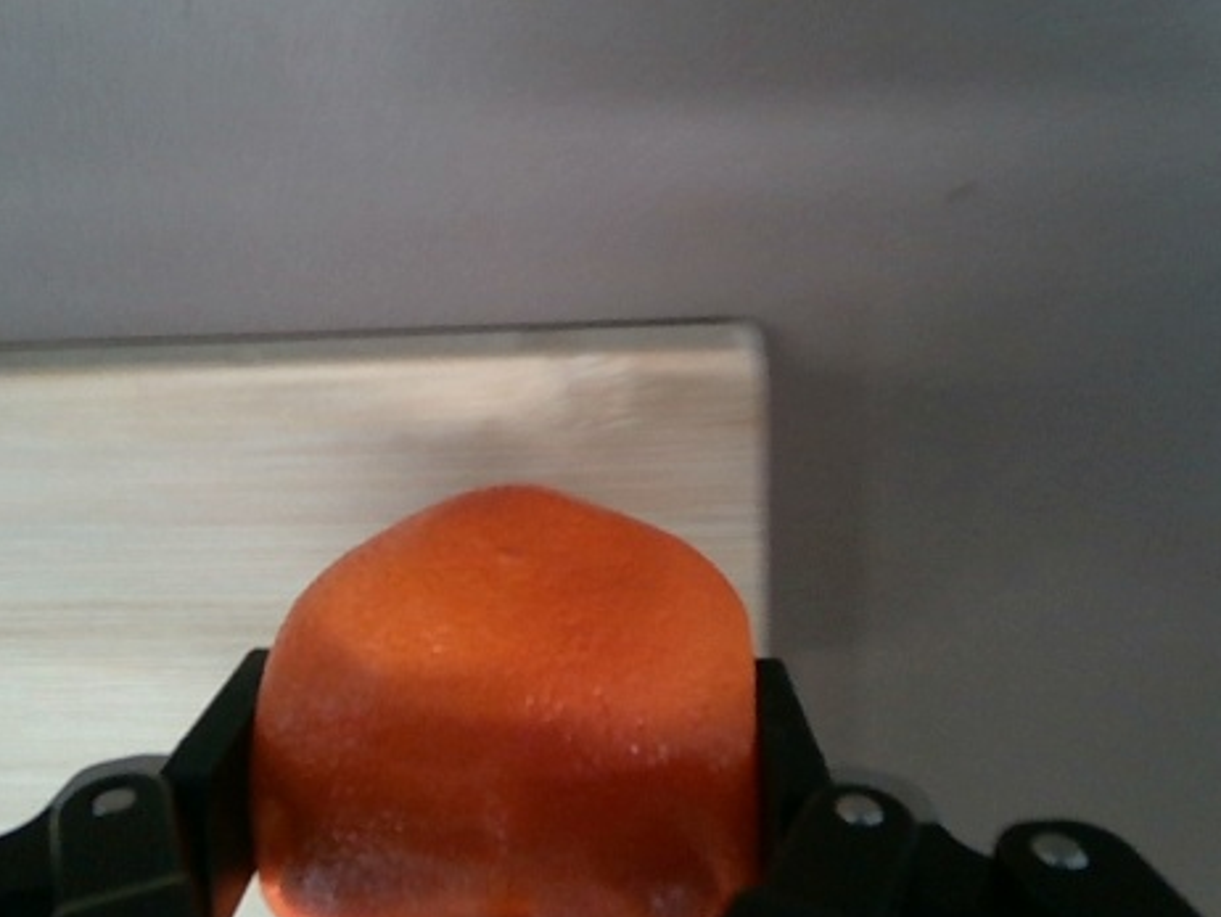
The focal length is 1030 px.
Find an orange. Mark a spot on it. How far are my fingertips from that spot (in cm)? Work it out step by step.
Where the fingertips would meet: pixel (514, 734), depth ≈ 16.4 cm
Orange: pixel (508, 746), depth ≈ 11.8 cm
Forward = object depth - fingertip depth = 11.8 - 16.4 = -4.6 cm
Right of the fingertips ≈ 0.2 cm
Down from the fingertips ≈ -1.6 cm
Total distance = sqrt(forward^2 + right^2 + down^2) = sqrt((-4.6)^2 + 0.2^2 + (-1.6)^2) = 4.9 cm
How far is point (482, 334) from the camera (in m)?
0.212
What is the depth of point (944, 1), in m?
0.184
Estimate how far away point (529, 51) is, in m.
0.192
